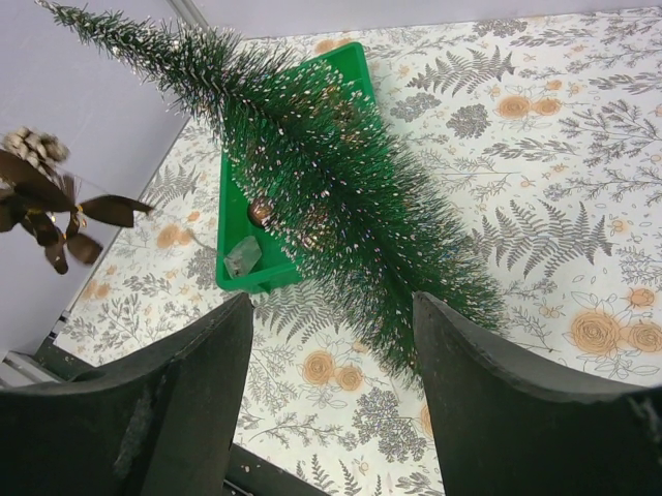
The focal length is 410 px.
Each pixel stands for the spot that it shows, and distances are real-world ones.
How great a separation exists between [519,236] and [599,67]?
0.880 feet

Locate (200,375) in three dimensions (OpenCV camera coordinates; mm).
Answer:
(-31, 28, 92)

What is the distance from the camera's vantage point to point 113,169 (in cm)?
77.8

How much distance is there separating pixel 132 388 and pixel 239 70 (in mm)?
167

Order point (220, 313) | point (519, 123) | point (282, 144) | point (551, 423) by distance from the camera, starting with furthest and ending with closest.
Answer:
1. point (519, 123)
2. point (282, 144)
3. point (220, 313)
4. point (551, 423)

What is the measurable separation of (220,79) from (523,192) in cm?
40.6

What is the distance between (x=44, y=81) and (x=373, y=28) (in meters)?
0.563

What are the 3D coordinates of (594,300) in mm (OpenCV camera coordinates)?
(260, 48, 403)

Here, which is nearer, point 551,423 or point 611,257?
point 551,423

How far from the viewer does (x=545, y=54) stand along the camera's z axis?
1.854 ft

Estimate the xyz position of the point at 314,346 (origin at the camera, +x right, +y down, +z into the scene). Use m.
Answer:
(-0.024, 0.114, 0.489)

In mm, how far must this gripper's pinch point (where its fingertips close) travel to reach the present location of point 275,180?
93

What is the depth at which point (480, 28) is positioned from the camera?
0.635 m

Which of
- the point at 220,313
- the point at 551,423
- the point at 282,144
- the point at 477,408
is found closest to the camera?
the point at 551,423

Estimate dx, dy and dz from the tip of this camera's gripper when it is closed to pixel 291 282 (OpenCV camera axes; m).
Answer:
(-0.056, 0.020, 0.381)

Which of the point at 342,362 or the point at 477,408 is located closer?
the point at 477,408

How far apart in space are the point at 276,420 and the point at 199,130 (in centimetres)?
56.9

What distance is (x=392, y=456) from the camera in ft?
1.327

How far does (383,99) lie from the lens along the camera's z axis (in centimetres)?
63.9

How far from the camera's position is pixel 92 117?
0.726 metres

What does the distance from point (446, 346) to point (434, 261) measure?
0.535 ft

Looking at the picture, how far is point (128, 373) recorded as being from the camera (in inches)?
3.00

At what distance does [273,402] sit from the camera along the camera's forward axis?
475mm

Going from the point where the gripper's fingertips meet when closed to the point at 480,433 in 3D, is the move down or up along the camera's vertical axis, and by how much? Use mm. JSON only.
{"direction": "down", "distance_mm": 17}

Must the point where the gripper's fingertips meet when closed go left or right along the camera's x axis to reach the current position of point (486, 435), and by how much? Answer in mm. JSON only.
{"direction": "right", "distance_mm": 31}

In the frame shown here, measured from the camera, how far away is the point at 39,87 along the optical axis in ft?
2.123

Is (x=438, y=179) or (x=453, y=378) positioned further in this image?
(x=438, y=179)
